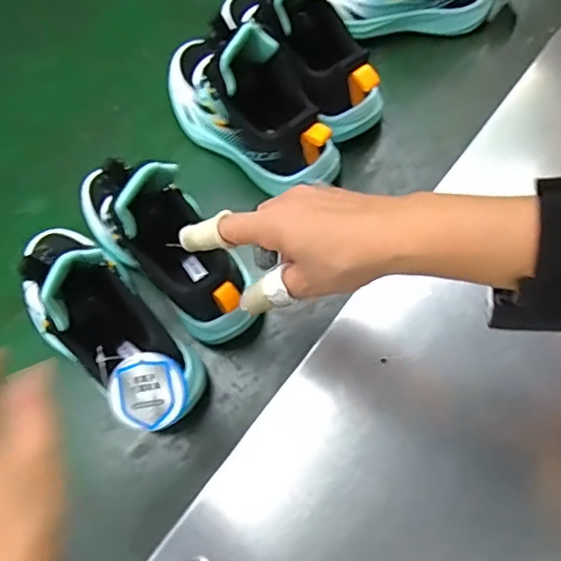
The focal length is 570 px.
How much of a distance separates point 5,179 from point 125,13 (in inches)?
9.77

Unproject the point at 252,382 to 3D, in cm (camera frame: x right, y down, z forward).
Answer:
(-2.3, 8.3, 46.5)

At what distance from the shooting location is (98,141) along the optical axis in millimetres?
588

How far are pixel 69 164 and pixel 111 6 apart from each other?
0.726 feet

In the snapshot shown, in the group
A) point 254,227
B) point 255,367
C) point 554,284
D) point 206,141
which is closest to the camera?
point 554,284

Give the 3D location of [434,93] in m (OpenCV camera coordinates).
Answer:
(0.155, -0.187, 0.574)

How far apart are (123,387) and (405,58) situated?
1.426 ft

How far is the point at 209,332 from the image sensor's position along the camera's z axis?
0.464 m

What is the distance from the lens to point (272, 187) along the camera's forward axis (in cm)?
51.1

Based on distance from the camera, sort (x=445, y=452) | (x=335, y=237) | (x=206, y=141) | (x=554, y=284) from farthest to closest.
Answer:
1. (x=445, y=452)
2. (x=206, y=141)
3. (x=335, y=237)
4. (x=554, y=284)

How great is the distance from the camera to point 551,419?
0.553 metres

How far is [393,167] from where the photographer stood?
0.530 metres

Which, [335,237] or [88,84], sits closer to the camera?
[335,237]

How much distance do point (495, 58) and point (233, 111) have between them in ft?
0.952

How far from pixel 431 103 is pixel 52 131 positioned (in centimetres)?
38.4

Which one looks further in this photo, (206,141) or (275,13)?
(206,141)

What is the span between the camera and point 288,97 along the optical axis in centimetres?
49.9

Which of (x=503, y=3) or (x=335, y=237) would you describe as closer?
(x=335, y=237)

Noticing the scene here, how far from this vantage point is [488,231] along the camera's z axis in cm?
27.9

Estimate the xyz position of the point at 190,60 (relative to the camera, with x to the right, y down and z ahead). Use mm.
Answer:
(-87, -215, 559)

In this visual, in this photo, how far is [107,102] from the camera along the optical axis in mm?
610

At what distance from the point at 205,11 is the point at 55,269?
0.407 m

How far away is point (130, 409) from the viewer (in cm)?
37.2
